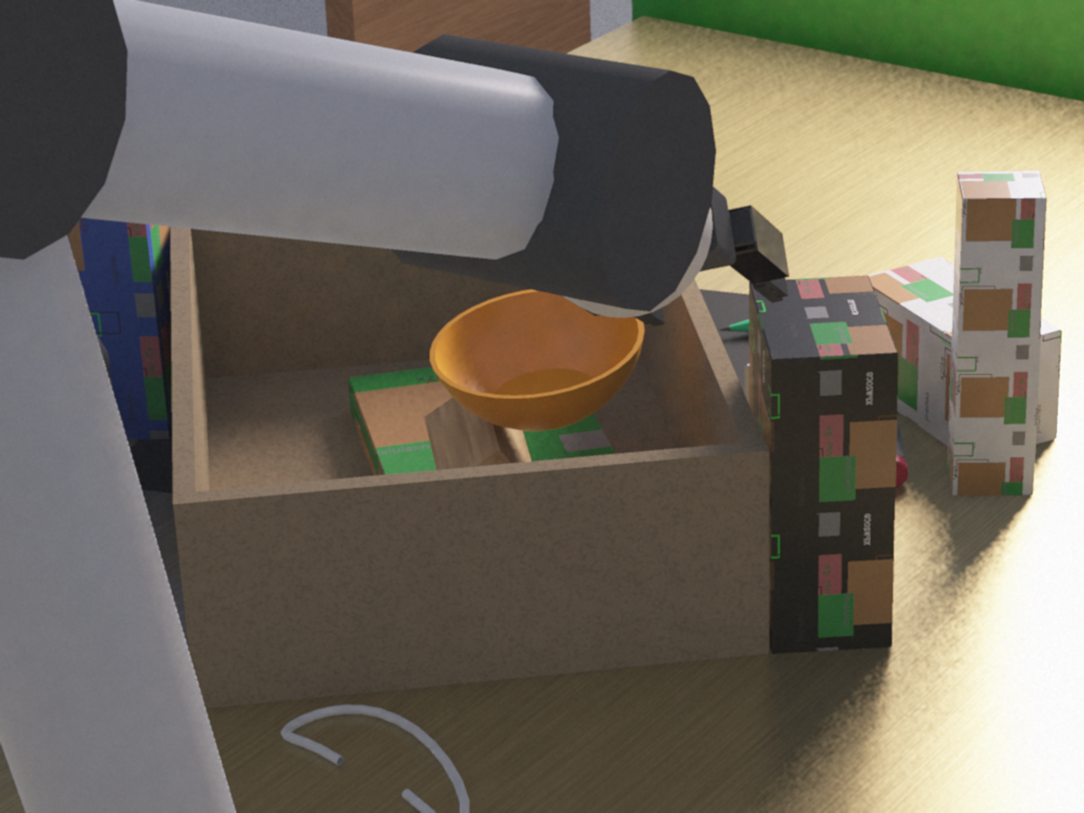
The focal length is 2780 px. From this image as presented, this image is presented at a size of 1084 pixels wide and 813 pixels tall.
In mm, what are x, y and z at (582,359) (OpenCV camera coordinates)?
(23, -26, 1573)

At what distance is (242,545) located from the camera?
1394mm

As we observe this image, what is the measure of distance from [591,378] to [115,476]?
71.2 cm

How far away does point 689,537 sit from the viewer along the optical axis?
4.671 ft

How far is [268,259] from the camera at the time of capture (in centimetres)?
174.8

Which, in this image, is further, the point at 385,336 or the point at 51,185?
the point at 385,336

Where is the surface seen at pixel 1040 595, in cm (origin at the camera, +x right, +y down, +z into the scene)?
(26.9, 10.2, 150.3)

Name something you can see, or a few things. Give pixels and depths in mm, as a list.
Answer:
- bowl (535, 359): 1581 mm

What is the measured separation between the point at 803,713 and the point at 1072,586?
195 mm

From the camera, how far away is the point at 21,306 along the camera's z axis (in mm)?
816

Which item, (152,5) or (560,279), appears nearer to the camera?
(152,5)

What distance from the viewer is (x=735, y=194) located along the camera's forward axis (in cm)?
203.2

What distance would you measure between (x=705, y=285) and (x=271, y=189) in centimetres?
102.0

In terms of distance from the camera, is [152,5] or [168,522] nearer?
[152,5]

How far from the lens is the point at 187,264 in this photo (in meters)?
1.649

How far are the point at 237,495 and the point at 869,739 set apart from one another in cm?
33.7

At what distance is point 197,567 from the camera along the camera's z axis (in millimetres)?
1396

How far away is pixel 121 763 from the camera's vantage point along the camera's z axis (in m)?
0.917
